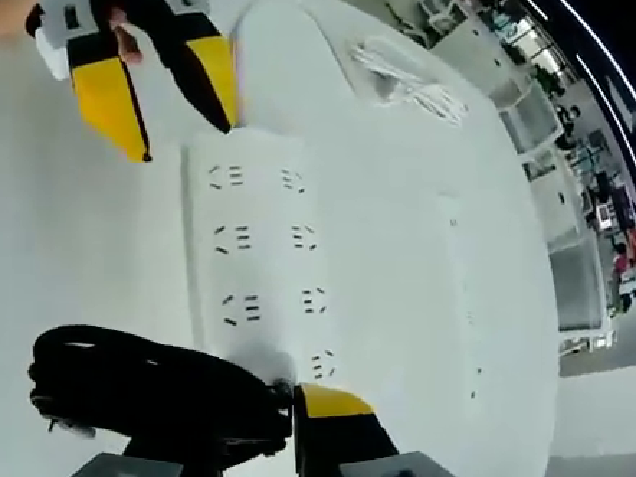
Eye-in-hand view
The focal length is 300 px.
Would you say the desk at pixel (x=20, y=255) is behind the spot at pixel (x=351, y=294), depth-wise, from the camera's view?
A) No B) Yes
A
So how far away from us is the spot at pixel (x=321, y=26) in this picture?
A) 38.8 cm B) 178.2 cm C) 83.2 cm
A
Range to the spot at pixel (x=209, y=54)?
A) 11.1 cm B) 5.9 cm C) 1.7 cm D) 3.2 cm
A
